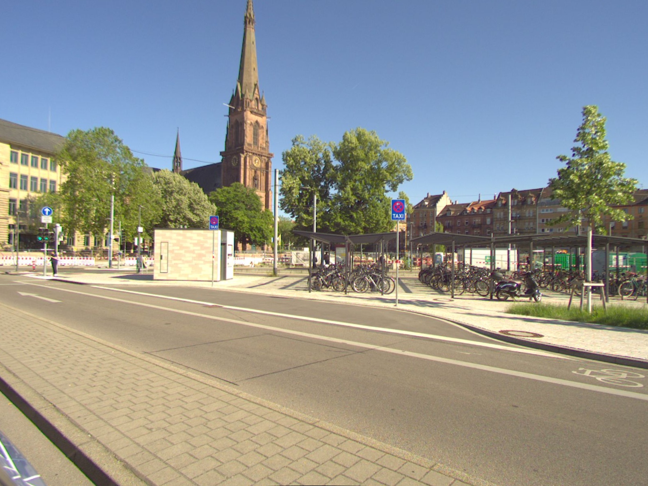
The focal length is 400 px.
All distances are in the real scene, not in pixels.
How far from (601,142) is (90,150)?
71.6 m

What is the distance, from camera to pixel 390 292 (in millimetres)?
17145

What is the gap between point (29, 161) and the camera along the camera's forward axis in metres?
70.9

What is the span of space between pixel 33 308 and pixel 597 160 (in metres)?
15.8

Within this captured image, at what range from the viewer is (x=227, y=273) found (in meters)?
23.7

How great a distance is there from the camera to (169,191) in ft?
236

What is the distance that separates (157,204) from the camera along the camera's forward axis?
65522 millimetres

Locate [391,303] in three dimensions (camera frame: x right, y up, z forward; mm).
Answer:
(2256, -1971, 13593)

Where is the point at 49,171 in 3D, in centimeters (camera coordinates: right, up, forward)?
(-5101, 1293, 7433)

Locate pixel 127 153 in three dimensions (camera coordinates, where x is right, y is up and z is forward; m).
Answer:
(-31.72, 14.01, 64.91)

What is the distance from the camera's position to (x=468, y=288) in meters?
17.0

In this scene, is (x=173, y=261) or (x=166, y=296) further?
(x=173, y=261)

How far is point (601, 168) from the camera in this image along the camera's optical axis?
10932mm

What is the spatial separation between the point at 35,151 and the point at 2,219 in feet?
43.7

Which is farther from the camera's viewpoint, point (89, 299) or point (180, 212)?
point (180, 212)

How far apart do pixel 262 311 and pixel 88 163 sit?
203 ft

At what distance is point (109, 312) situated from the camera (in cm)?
1025

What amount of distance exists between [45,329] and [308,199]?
55.0 meters

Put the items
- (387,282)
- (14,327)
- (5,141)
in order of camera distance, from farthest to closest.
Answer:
(5,141) > (387,282) > (14,327)

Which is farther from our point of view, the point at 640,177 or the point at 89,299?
the point at 89,299

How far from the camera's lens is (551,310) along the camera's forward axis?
11381 millimetres

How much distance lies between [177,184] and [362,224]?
3631cm

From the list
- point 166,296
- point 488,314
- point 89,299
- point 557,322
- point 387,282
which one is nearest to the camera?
point 557,322
